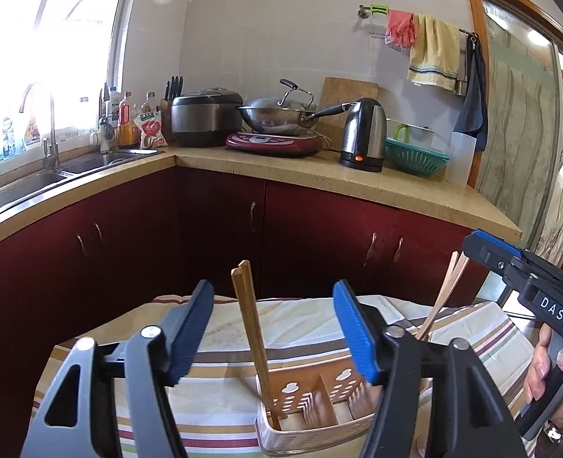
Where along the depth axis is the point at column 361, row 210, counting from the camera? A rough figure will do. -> approximately 59 cm
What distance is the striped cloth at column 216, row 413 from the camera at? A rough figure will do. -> approximately 23 cm
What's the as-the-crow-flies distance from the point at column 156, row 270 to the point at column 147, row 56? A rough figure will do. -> approximately 120 cm
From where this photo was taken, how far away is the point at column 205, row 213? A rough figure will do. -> approximately 80 cm
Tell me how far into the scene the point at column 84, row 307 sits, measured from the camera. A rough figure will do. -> approximately 48 cm
